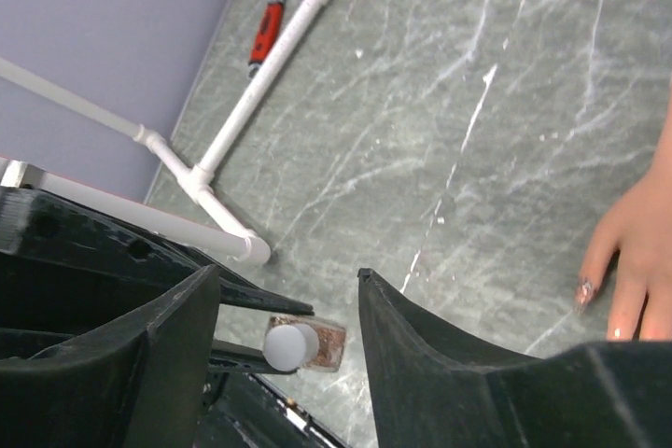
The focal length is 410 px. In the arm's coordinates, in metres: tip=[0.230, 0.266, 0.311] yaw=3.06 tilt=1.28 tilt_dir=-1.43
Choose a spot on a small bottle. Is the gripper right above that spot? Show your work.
Small bottle: pixel (306, 338)
Where the gripper would land: (483, 326)
Gap right in the picture ~ -0.004 m
Gap up in the picture ~ -0.021 m
Picture right, in the arm's axes = (cos(yaw), sin(yaw)) = (cos(3.06), sin(3.06)) = (-0.997, 0.082)
Picture up, in the arm's axes = (-sin(yaw), cos(yaw)) = (-0.082, -0.997)
Move = gap right * picture right + gap up * picture up = -0.004 * (-0.997, 0.082) + (-0.021) * (-0.082, -0.997) = (0.006, 0.021) m
New position = tip + move = (0.230, 0.266) + (0.006, 0.021) = (0.236, 0.287) m
Distance to move = sqrt(0.006**2 + 0.021**2) = 0.022 m
Lined up (within 0.02 m)? 0.022 >= 0.02, so no
